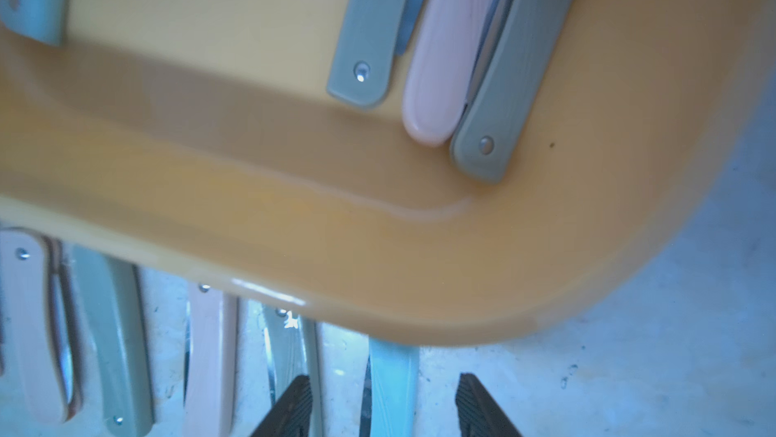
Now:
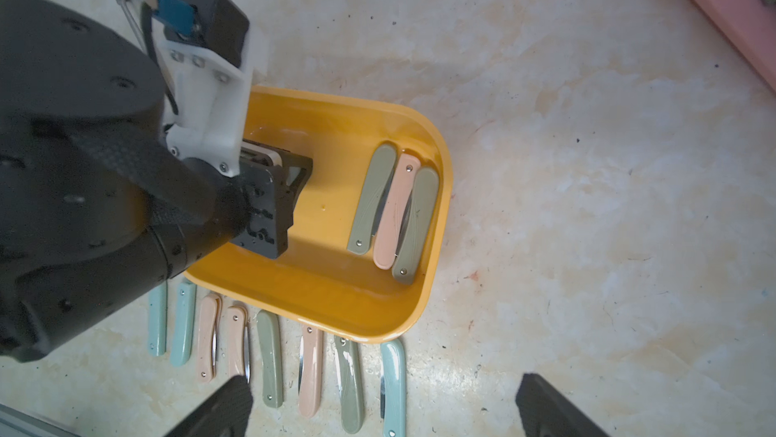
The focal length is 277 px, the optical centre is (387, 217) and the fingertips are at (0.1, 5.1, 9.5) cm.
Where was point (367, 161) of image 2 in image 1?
out of view
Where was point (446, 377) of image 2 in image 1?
[501, 387]
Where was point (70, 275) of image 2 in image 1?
out of view
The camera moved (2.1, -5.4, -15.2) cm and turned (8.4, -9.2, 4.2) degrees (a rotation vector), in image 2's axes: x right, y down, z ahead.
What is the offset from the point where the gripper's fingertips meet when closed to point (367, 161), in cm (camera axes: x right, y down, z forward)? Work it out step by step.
In image 1: out of view, so can't triangulate
Estimated depth: about 26.2 cm
Right of the camera: about -1.9 cm
Down from the camera: about -4.9 cm
Offset = (right, down, depth) - fingertips = (-1.9, -4.9, 26.2) - (0.1, 5.1, 9.5) = (-2.0, -10.0, 16.7) cm
Would the fingertips close on that exact spot? no
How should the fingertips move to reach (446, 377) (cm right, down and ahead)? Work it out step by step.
In image 1: (501, 387)
Lens distortion: small
Without the rotation = (501, 387) rotated by (-8.4, 9.2, -4.2) degrees = (592, 457)
Shift in x = 592 - 446 = 146 px
Pixels from centre = 592 - 387 = 205 px
Depth = (focal length * move right - pixels from centre * move ahead) / shift = (277 * 2.1 - 205 * (-15.2)) / 146 = (581.7 - (-3116)) / 146 = 3697.7 / 146 = 25.3 cm
Right of the camera: about 5.5 cm
Down from the camera: about 13.6 cm
Offset = (right, down, depth) - fingertips = (5.5, 13.6, 25.3) - (0.1, 5.1, 9.5) = (5.4, 8.5, 15.8) cm
Would the fingertips close on that exact spot? no
